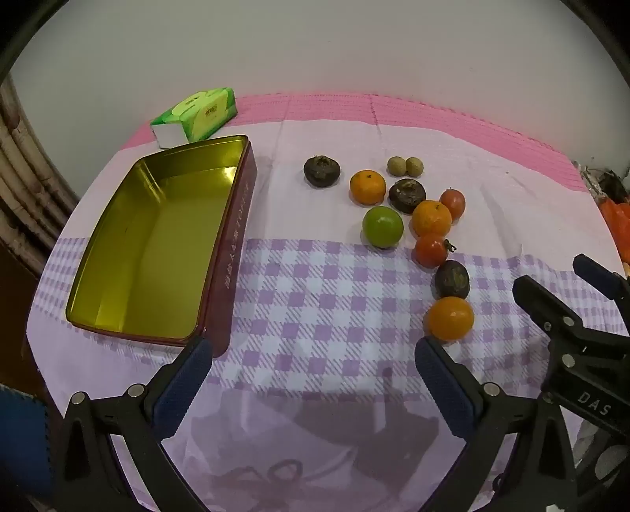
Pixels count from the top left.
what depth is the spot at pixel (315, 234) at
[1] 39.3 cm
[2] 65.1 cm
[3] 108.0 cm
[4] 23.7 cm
[4]
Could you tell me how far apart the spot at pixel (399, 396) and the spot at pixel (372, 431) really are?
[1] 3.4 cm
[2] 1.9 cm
[1]
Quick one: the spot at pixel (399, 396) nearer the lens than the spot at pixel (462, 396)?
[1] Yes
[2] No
[2]
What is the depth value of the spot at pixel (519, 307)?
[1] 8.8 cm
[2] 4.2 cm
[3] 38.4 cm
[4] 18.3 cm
[4]
